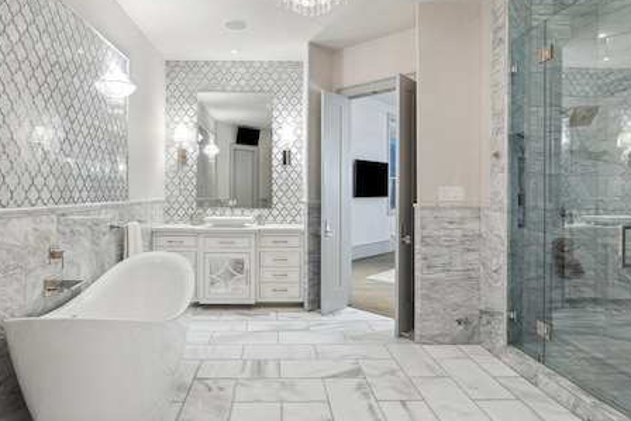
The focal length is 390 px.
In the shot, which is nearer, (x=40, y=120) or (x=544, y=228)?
(x=40, y=120)

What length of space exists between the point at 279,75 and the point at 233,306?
278 cm

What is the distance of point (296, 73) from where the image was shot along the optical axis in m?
4.74

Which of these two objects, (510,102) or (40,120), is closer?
(40,120)

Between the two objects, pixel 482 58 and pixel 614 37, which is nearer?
pixel 614 37

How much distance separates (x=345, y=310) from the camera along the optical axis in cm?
441

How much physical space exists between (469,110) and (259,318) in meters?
2.77

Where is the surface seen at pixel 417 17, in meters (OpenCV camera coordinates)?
(0.87, -1.68, 3.43)

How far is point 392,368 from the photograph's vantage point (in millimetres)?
3011

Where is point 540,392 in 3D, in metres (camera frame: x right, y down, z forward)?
(1.42, 1.15, 2.73)

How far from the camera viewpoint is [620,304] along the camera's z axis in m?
2.72

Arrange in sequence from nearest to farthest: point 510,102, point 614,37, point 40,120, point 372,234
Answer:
point 40,120 < point 614,37 < point 510,102 < point 372,234

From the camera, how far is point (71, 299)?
247 cm

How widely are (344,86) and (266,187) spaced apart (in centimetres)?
148

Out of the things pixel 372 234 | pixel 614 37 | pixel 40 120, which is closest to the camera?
pixel 40 120

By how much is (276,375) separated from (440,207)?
6.27 feet

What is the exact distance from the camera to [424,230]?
137 inches

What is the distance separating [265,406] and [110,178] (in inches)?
82.3

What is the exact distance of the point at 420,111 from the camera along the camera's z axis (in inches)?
136

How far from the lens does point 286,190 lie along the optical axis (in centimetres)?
475

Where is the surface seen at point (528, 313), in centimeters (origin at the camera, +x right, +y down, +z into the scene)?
(155, 75, 312)

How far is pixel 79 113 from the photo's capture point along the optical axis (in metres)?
2.50

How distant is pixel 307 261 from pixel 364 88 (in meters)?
1.97
